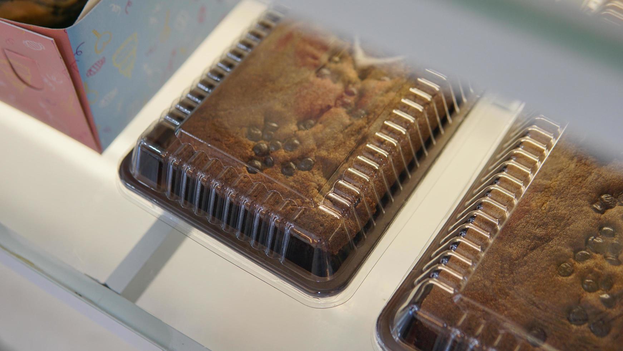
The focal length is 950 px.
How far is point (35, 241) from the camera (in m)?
0.495
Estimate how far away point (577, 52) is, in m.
0.312
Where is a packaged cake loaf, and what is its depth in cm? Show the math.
Position in the image: (297, 149)
Edges: (127, 186), (476, 96)
Size in the image = sqrt((476 - 127)^2 + (186 - 96)^2) = 360 px
Real size ≈ 19.0 cm
Distance from the camera = focal length * real size / size in the image = 950 * 19.0 / 360 = 50.1 cm
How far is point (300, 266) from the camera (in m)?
0.478
